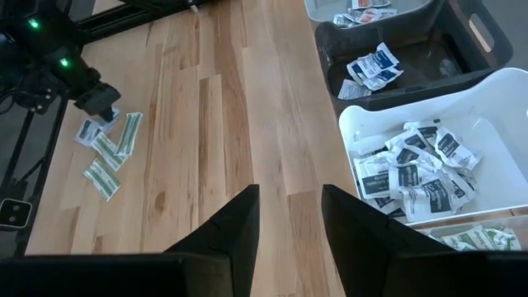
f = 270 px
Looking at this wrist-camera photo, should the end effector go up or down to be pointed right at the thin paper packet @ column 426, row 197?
down

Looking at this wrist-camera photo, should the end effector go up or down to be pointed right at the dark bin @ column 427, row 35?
up

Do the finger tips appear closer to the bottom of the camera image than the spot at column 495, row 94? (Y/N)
Y

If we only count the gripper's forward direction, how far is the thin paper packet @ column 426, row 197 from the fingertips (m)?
roughly 0.149 m

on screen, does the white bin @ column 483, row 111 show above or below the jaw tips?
above

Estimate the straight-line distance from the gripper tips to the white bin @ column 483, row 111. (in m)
roughly 0.337 m

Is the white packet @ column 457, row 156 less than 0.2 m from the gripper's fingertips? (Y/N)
N

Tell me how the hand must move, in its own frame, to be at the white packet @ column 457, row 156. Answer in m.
right: 0.208 m, down: 0.061 m, forward: 0.188 m

